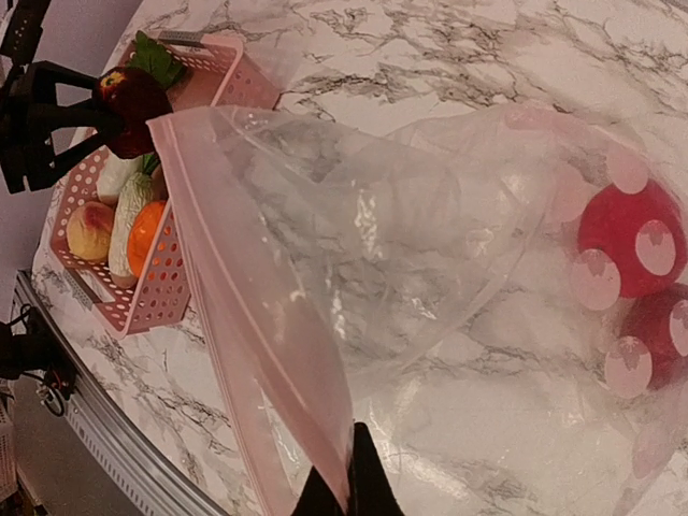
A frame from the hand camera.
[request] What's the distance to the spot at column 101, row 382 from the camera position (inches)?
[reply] 17
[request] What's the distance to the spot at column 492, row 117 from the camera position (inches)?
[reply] 11
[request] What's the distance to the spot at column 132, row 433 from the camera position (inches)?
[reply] 16
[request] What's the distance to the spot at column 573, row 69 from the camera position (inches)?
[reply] 10
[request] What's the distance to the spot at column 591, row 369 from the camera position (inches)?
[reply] 9
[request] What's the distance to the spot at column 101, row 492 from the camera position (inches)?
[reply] 17
